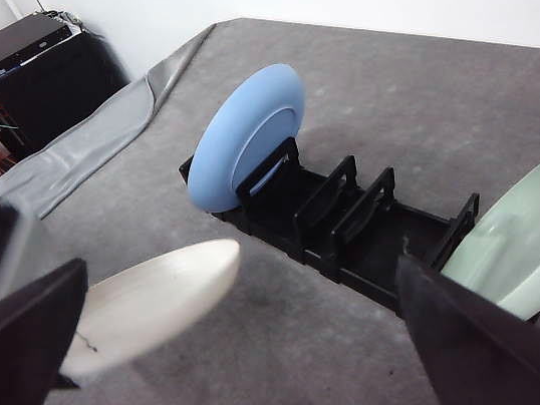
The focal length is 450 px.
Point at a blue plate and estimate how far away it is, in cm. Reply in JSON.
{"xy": [261, 113], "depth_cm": 47.4}
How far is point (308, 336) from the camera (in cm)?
44.4
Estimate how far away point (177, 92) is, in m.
0.918
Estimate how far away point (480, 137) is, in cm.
57.2
